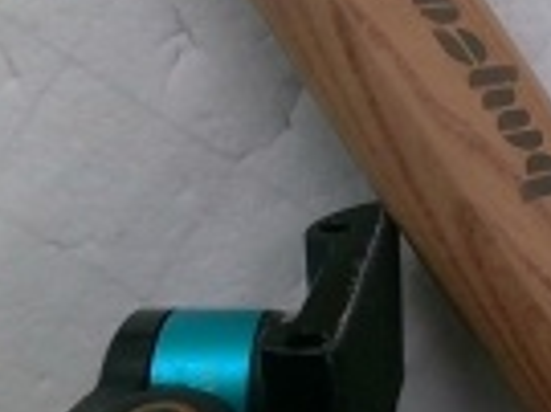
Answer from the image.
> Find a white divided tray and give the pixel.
Not in the image.
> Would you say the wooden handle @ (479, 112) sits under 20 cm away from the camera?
Yes.
